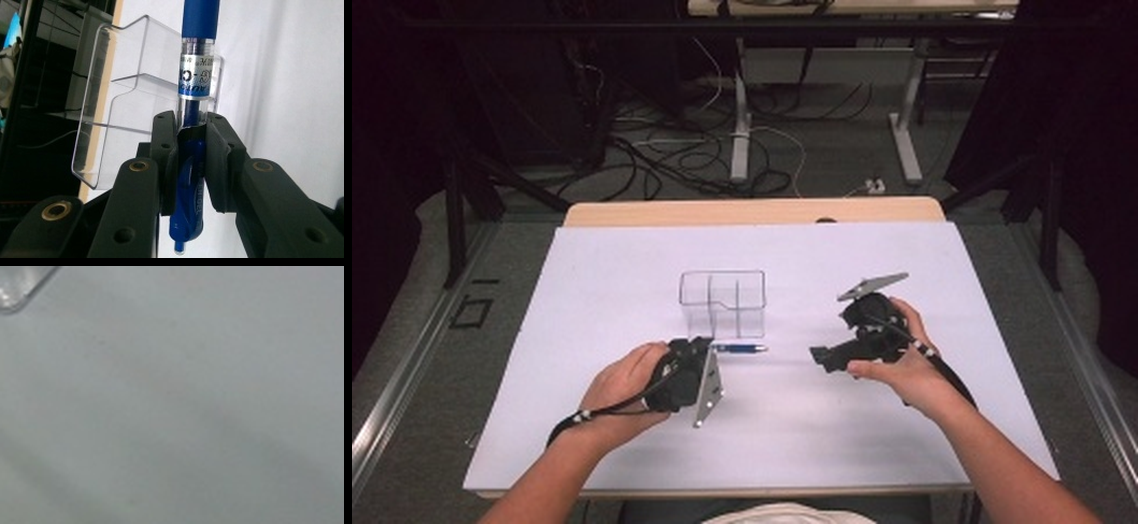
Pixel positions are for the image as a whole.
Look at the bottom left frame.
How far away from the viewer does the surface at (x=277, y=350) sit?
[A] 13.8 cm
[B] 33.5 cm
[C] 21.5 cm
C
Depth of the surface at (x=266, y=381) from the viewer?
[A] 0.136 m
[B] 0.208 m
B
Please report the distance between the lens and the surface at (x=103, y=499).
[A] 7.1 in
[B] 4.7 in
A
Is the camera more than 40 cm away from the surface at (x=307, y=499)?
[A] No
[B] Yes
A
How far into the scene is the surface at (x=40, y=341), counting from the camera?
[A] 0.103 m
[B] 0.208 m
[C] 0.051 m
B
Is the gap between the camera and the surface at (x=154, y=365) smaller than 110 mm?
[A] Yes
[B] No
B
